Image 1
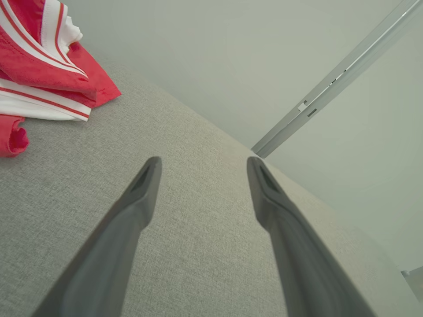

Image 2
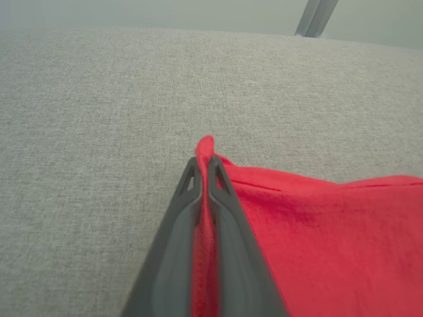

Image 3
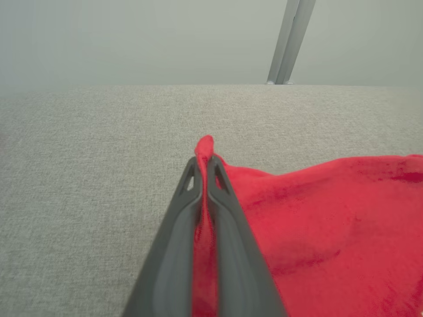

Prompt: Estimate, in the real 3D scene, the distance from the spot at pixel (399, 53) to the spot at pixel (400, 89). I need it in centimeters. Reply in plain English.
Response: About 39.6 cm apart.

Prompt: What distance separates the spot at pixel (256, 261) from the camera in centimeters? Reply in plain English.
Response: Its depth is about 6.1 cm.

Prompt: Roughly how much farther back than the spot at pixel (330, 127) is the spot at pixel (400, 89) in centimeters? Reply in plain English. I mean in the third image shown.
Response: by 13.4 cm

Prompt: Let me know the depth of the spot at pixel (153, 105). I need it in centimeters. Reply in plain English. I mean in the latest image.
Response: The spot at pixel (153, 105) sits about 26.8 cm away.

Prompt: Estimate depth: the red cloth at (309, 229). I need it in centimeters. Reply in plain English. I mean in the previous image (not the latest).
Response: 11.3 cm, roughly.

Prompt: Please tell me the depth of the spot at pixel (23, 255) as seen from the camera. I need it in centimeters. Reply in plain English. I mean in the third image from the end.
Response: Roughly 14.7 cm.

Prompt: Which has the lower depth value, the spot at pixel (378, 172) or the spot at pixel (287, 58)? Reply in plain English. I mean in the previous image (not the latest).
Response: Closer: the spot at pixel (378, 172)

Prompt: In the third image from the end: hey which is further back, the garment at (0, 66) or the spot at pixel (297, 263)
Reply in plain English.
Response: It would be the garment at (0, 66).

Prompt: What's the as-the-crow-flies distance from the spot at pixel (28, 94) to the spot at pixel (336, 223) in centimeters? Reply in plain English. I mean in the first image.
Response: My estimate is 63.7 cm.

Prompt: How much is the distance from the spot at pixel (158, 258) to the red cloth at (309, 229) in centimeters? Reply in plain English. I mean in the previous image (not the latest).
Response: About 8.5 cm apart.

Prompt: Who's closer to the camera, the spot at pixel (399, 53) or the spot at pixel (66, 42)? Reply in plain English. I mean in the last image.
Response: The spot at pixel (66, 42), it seems.

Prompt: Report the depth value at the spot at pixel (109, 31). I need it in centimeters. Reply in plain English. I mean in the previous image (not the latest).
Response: Roughly 21.7 cm from the viewpoint.

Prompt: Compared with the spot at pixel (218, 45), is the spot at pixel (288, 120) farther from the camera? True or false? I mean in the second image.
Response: False.

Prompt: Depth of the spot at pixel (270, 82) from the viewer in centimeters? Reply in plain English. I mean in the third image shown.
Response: 66.0 cm.

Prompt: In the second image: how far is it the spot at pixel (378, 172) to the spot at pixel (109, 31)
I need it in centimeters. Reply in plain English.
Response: The distance is about 27.2 cm.

